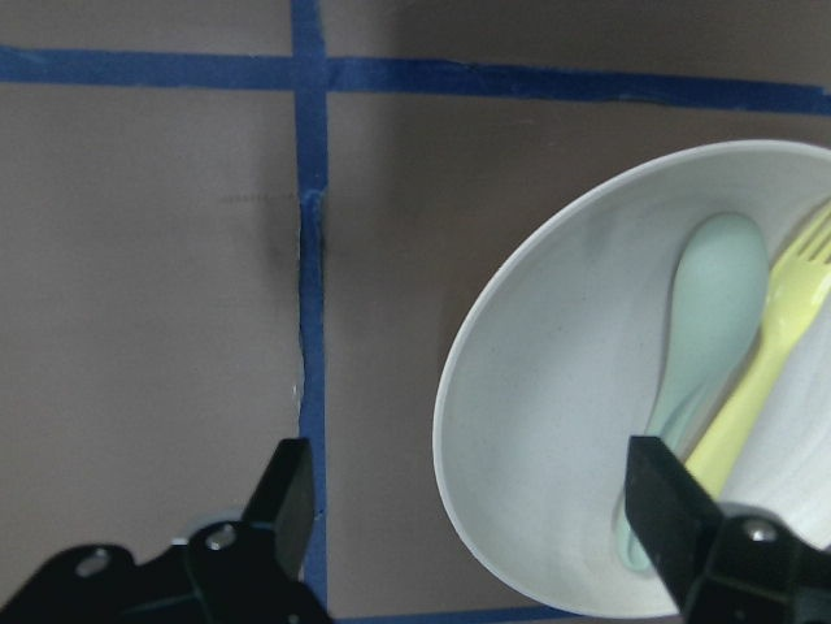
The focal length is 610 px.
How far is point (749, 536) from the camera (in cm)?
10.0
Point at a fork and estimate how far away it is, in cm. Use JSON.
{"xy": [800, 273], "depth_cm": 22.3}
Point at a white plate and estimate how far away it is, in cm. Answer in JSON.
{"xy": [552, 376], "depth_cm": 24.1}
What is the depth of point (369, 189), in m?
0.204
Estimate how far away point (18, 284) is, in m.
0.202
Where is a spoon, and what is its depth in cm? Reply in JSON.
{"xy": [719, 286], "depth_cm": 21.5}
